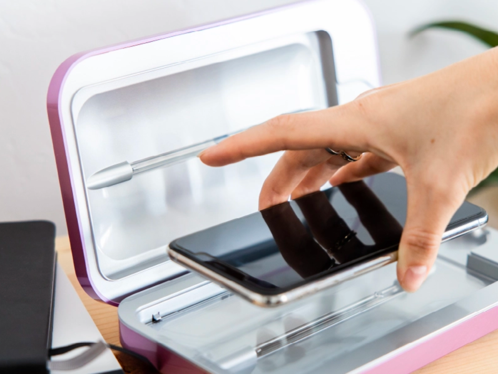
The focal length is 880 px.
<question>Sanity check: how long is the smartphone really? Tell me briefly.</question>
<answer>Roughly 5 inches at its longest.</answer>
